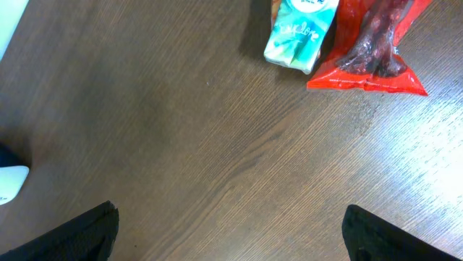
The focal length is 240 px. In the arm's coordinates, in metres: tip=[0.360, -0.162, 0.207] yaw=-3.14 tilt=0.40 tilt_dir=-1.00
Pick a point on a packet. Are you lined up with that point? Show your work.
Packet: pixel (304, 15)
Spot straight below the gripper: (266, 141)
Offset right in the picture ≈ 0.039 m
Offset up in the picture ≈ 0.135 m
Picture right, in the arm's axes = (cos(yaw), sin(yaw)) = (cos(-3.14), sin(-3.14)) = (-1.000, -0.002)
Picture up, in the arm's axes = (-sin(yaw), cos(yaw)) = (0.002, -1.000)
Move = offset right × picture right + offset up × picture up = 0.039 × (-1.000, -0.002) + 0.135 × (0.002, -1.000) = (-0.039, -0.135) m
New position = tip + move = (0.360, -0.162) + (-0.039, -0.135) = (0.321, -0.297) m
Distance to move = √((-0.039)² + (-0.135)²) = 0.141 m
Lined up (within 0.02 m)? 0.141 ≥ 0.02, so no
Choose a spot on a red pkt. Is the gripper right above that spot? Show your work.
Red pkt: pixel (364, 64)
Spot straight below the gripper: (266, 141)
Offset right in the picture ≈ 0.094 m
Offset up in the picture ≈ 0.085 m
Picture right, in the arm's axes = (cos(yaw), sin(yaw)) = (cos(-3.14), sin(-3.14)) = (-1.000, -0.002)
Picture up, in the arm's axes = (-sin(yaw), cos(yaw)) = (0.002, -1.000)
Move = offset right × picture right + offset up × picture up = 0.094 × (-1.000, -0.002) + 0.085 × (0.002, -1.000) = (-0.094, -0.085) m
New position = tip + move = (0.360, -0.162) + (-0.094, -0.085) = (0.266, -0.247) m
Distance to move = √((-0.094)² + (-0.085)²) = 0.127 m
Lined up (within 0.02 m)? 0.127 ≥ 0.02, so no
